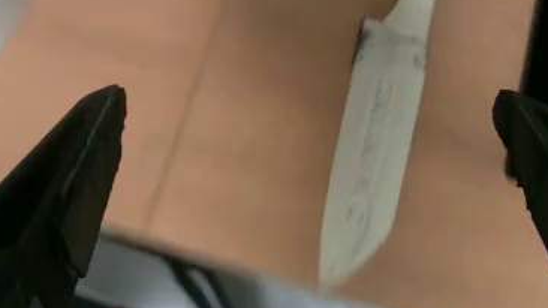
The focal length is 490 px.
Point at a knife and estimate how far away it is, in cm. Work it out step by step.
Location: (384, 115)
Edge pixels: (352, 72), (422, 86)
Size in the image = √((422 − 352)² + (86 − 72)²) = 71 px
Physical size ≈ 4.6 cm
Depth = focal length × physical size ÷ size in the image = 490 × 4.6 ÷ 71 = 31.7 cm
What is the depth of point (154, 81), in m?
0.33
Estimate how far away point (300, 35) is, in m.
0.34
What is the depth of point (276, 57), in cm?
33.7
